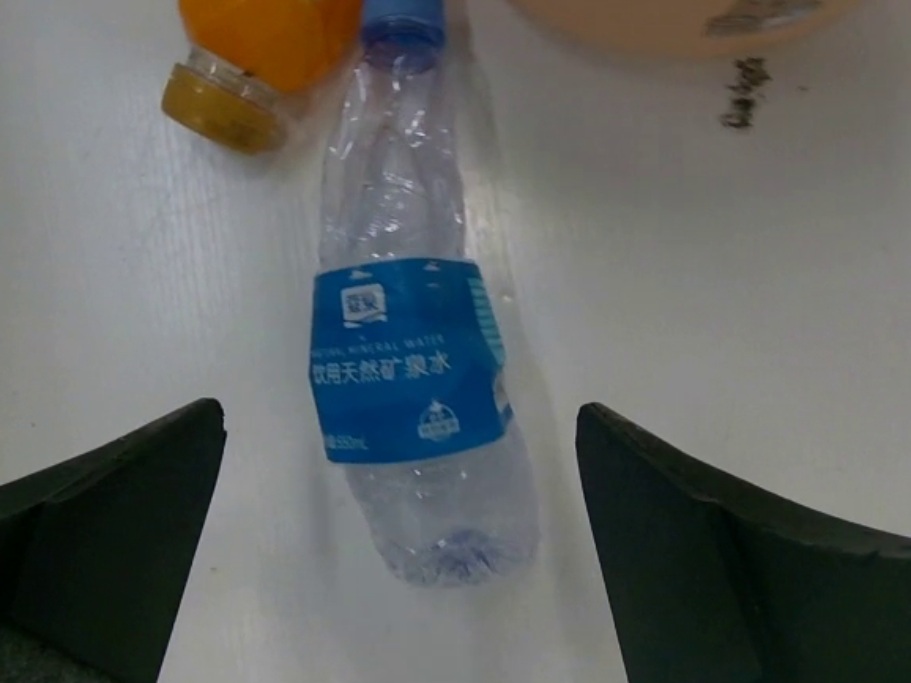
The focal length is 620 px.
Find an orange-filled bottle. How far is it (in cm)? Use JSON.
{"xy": [268, 24], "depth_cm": 21.2}
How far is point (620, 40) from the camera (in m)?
0.23
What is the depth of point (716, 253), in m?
0.24
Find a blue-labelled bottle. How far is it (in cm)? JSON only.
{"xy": [423, 434], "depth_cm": 19.2}
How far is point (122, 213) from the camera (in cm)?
26.2
